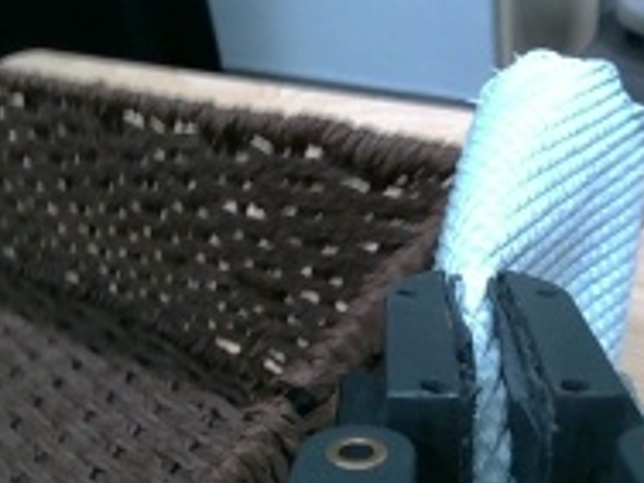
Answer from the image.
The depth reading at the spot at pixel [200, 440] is 0.278 m.
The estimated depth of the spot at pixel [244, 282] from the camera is 0.283 m.
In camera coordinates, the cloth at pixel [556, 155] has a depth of 0.142 m.
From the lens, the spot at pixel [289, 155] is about 0.247 m away.
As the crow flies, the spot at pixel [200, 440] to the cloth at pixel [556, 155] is 0.186 m.
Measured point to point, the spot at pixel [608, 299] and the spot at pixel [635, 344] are 0.156 m apart.
